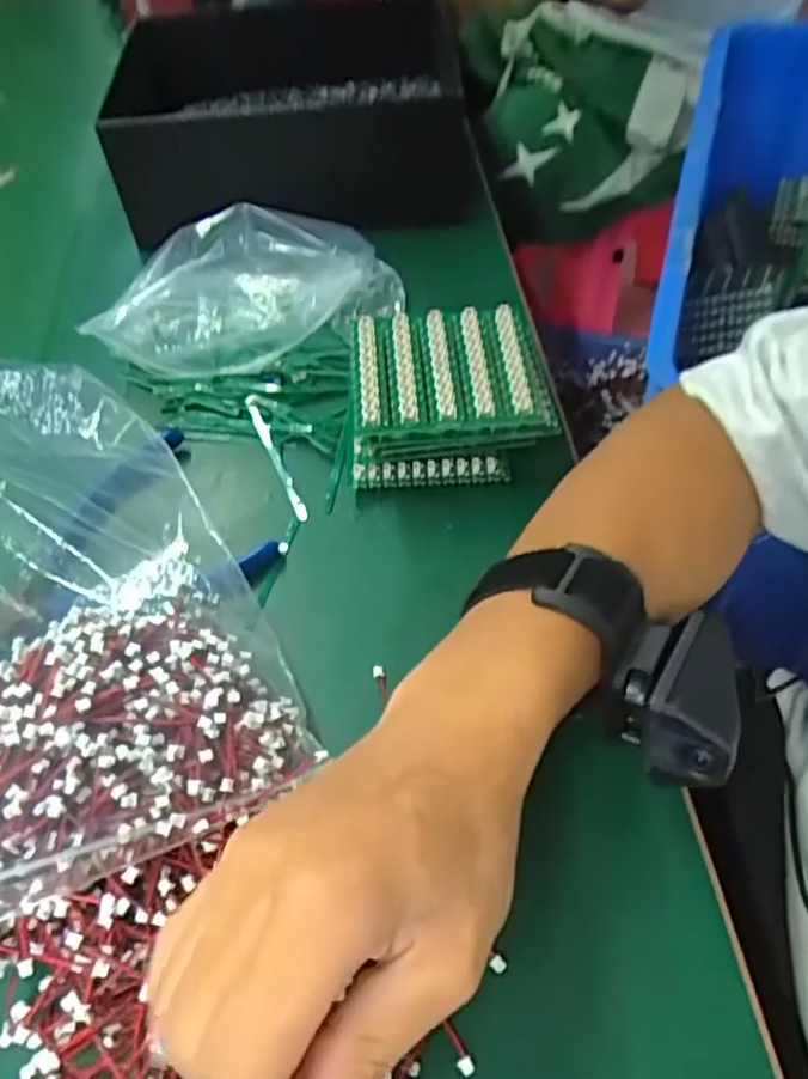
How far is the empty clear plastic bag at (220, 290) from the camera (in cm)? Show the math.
Edge pixels: (104, 346), (365, 240)
True size ≈ 16.3 cm
Apparent size = sqrt((365 - 104)^2 + (346 - 240)^2) = 282 px
Focal length ≈ 770 px
Depth = focal length * true size / apparent size = 770 * 16.3 / 282 = 44.5 cm
